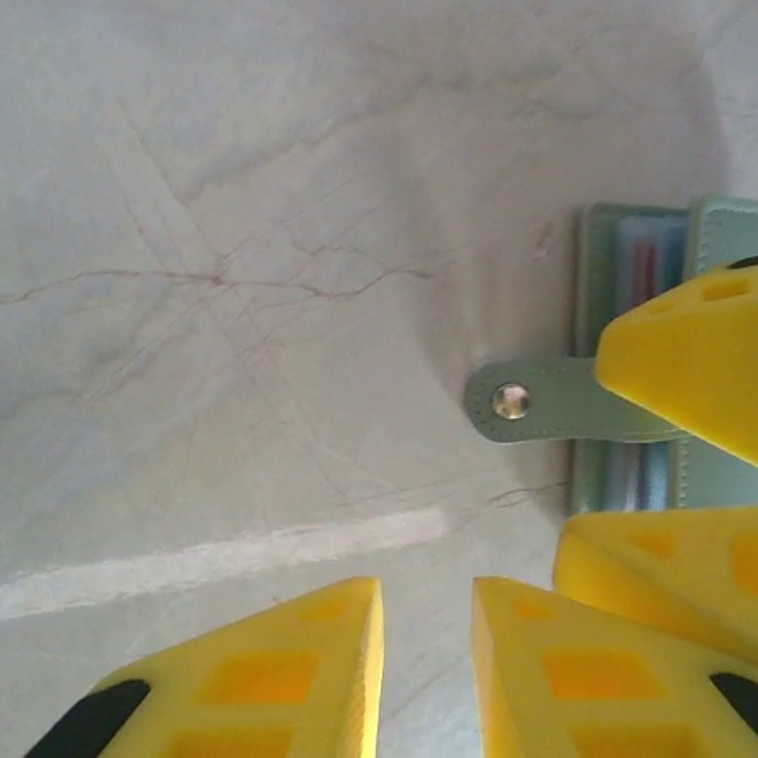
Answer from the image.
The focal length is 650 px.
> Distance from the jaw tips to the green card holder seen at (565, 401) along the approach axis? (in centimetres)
8.6 centimetres
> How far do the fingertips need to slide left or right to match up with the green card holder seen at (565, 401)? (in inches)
right: 1.5 inches
